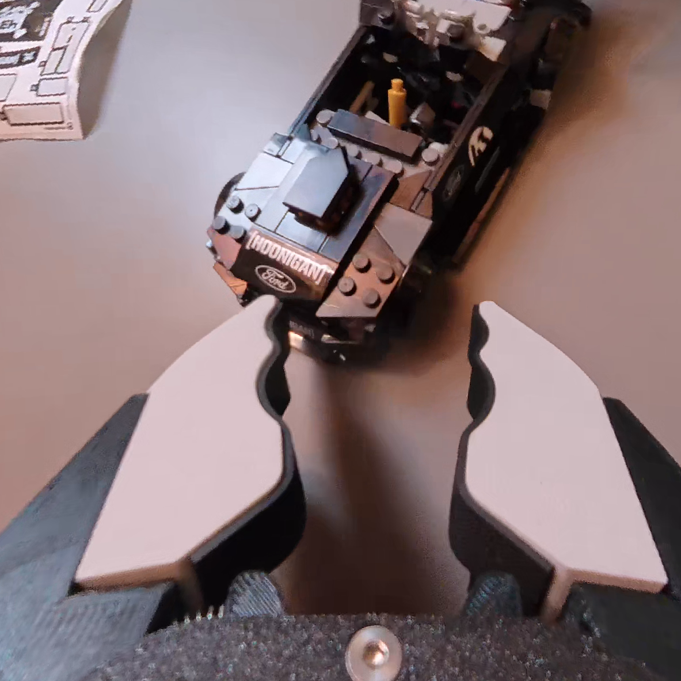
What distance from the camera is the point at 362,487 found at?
0.142 metres

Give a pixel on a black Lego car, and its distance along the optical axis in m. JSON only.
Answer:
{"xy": [398, 144], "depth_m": 0.140}

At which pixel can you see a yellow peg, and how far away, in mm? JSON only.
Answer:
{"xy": [397, 99], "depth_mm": 145}

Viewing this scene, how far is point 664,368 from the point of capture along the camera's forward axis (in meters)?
0.125

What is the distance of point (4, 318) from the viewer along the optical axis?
0.673 ft

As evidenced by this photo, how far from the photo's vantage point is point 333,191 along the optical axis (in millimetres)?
132

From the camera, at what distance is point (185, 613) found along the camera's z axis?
0.216 ft

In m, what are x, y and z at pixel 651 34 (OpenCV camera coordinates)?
(0.112, -0.109, 0.155)

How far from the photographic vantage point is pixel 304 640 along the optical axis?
5.1cm

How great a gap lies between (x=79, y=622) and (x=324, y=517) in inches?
3.59

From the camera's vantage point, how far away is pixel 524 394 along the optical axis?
3.46 inches

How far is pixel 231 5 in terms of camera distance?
0.730 feet

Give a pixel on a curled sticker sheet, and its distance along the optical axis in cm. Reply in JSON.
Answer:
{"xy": [10, 60], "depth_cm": 23.7}

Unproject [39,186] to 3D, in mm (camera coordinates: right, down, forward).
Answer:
(-133, -69, 223)
